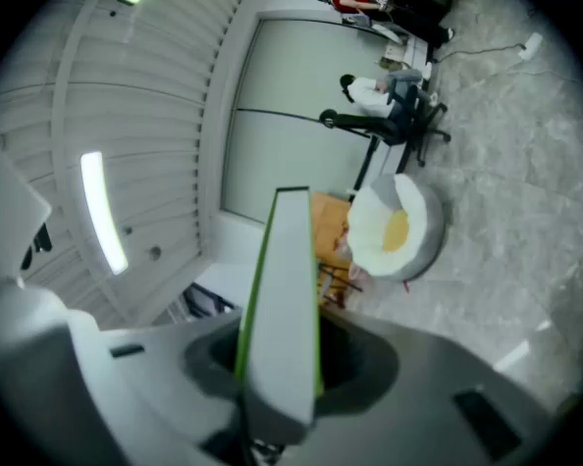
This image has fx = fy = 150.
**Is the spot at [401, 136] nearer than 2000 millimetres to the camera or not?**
yep

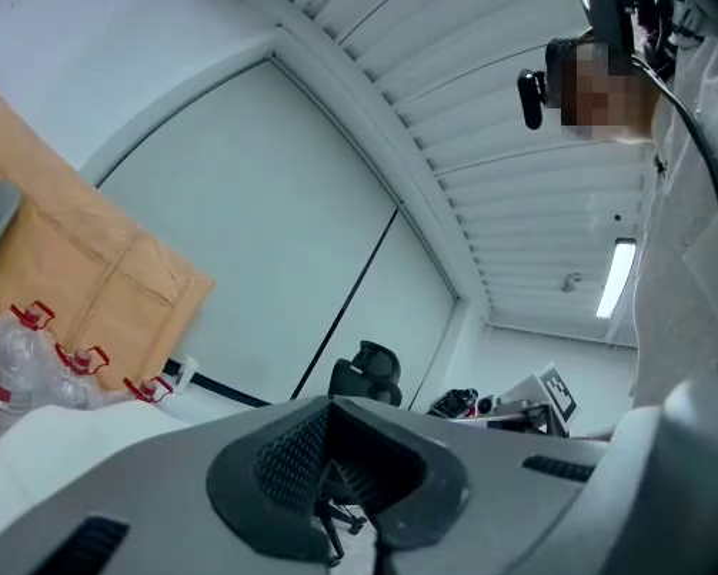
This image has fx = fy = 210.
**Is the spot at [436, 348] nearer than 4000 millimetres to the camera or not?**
yep

